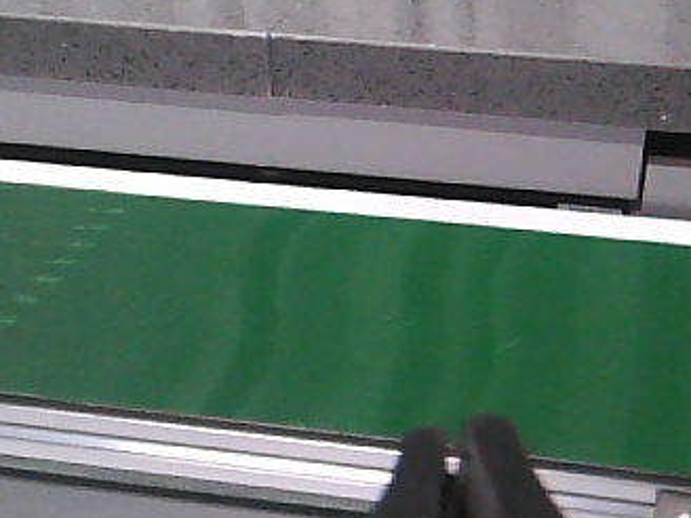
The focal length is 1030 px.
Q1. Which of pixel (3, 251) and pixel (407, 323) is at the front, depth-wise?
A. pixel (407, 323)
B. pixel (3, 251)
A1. A. pixel (407, 323)

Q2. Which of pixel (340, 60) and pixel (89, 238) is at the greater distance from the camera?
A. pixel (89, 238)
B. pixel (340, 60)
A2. B. pixel (340, 60)

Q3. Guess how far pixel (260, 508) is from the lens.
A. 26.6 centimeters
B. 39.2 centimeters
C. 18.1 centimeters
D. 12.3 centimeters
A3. B. 39.2 centimeters

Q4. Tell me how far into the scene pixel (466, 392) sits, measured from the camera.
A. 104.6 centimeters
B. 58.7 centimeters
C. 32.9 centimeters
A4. C. 32.9 centimeters

